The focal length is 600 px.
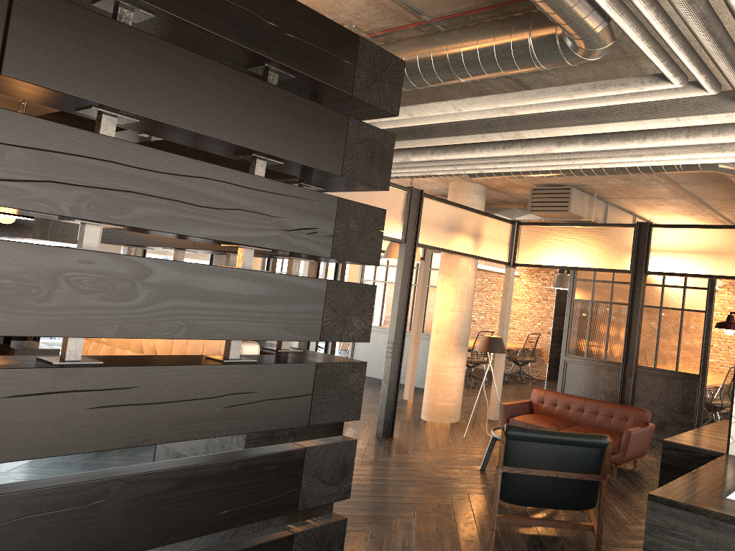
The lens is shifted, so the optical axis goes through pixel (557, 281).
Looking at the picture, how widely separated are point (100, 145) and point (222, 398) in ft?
3.34

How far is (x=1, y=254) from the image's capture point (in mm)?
1785

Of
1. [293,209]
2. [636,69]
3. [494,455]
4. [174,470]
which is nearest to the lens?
[174,470]

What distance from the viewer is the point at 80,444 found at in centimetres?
199

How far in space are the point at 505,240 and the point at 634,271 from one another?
190 cm

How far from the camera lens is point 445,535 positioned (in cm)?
395

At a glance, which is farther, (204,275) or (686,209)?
(686,209)

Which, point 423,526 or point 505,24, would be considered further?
point 423,526

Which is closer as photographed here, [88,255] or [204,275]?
[88,255]

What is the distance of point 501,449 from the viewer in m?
3.83

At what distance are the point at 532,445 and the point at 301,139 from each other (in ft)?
7.66

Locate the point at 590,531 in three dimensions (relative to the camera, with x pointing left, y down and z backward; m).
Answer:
(-0.25, 1.81, -4.32)

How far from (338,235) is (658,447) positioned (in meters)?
5.73

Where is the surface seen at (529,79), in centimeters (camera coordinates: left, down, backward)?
(19, -137, -407)

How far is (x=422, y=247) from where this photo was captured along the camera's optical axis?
6758 mm

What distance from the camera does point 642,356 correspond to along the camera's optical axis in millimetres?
8243

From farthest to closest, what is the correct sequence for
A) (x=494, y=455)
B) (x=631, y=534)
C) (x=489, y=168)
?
(x=494, y=455), (x=489, y=168), (x=631, y=534)

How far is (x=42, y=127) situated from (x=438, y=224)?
5178 millimetres

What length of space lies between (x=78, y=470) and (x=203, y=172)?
1117 millimetres

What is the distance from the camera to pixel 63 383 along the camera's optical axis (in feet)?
6.35

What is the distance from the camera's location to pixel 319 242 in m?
2.71

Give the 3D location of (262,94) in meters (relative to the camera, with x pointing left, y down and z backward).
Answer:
(1.20, -0.76, -2.43)

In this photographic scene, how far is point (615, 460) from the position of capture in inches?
231
